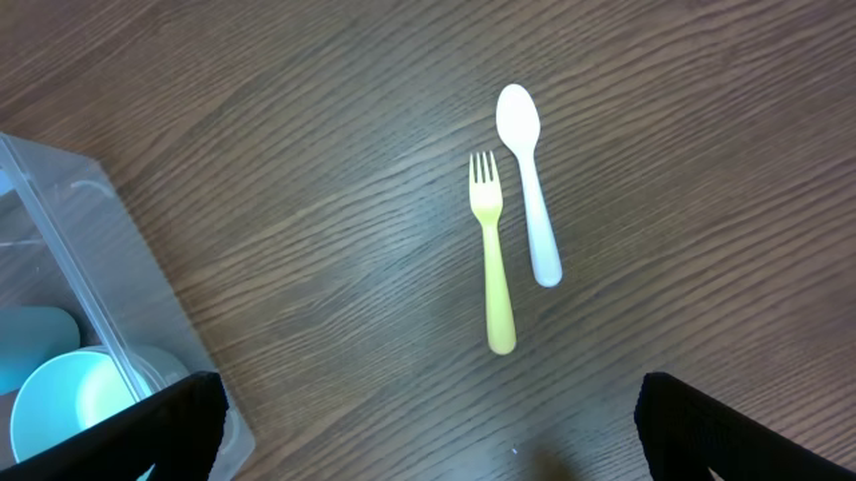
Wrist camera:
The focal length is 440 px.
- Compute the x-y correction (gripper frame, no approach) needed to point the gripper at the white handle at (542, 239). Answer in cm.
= 9.1 to the right, 7.1 down
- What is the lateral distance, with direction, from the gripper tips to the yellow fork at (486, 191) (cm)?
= 4.8 to the right
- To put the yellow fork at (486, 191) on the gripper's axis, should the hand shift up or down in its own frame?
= down
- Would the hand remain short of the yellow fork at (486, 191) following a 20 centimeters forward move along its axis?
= Yep.
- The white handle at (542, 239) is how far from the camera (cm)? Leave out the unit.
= 34.2
